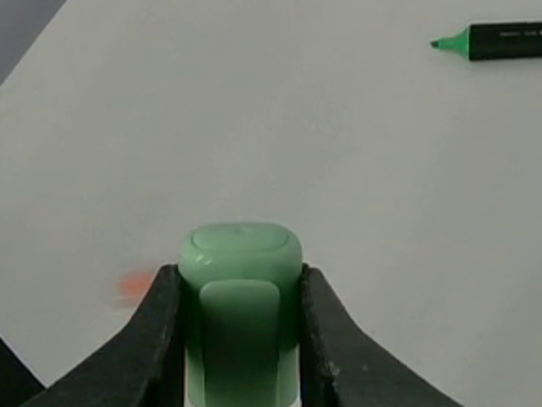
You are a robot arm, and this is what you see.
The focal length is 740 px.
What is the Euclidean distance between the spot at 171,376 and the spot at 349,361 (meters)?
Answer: ~0.025 meters
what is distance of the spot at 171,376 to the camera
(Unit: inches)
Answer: It's about 4.1 inches away.
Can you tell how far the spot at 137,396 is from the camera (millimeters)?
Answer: 86 millimeters.
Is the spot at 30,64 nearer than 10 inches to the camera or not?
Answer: nope
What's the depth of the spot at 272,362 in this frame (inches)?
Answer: It's roughly 5.4 inches from the lens.
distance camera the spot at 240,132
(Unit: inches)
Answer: I'd say 21.7 inches.
